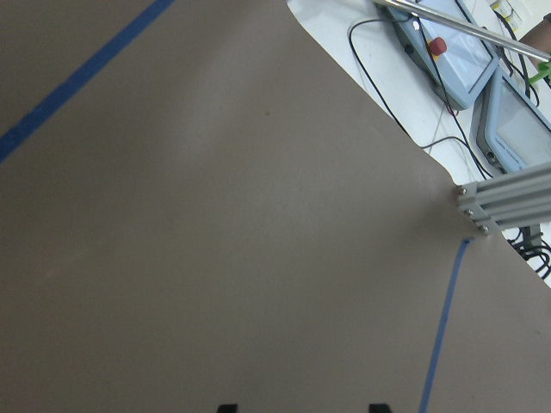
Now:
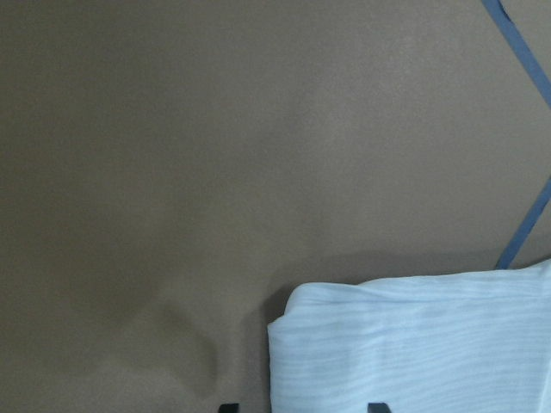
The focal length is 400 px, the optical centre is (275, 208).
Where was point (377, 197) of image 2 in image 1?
out of view
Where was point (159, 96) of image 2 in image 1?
out of view
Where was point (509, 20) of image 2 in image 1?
out of view
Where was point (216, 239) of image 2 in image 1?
out of view
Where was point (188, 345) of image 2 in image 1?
out of view
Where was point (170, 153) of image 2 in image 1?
out of view
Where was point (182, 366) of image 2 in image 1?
out of view
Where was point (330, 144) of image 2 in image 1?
out of view
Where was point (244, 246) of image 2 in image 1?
out of view
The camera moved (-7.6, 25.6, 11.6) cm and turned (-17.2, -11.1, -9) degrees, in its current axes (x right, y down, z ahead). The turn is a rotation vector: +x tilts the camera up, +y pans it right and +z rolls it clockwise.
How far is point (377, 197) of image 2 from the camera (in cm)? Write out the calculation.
Match in image 1: out of view, so can't triangulate
Estimated depth ≈ 18.8 cm
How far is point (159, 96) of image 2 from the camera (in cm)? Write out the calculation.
Match in image 1: out of view, so can't triangulate
Estimated depth ≈ 14.5 cm
